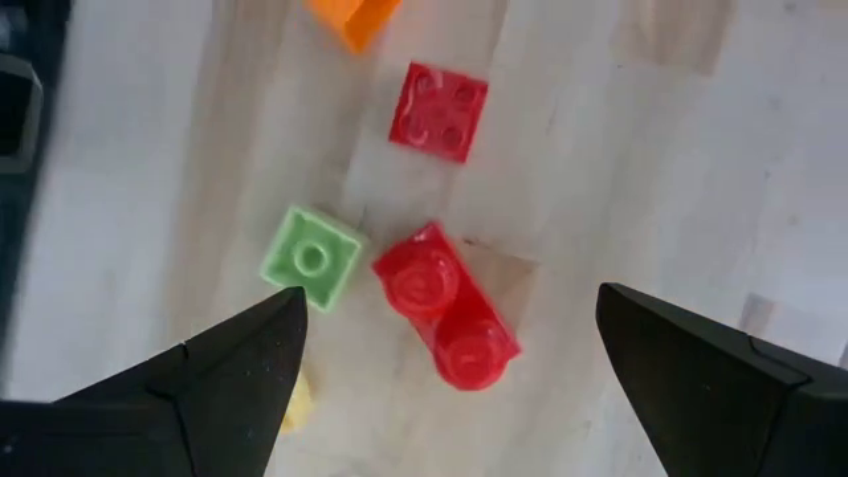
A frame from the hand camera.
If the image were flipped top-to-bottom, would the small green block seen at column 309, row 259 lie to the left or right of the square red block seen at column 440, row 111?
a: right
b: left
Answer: b: left
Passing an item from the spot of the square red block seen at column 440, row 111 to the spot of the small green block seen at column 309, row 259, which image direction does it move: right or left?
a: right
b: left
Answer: b: left
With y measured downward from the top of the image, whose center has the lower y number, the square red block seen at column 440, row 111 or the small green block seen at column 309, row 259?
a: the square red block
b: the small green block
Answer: a: the square red block
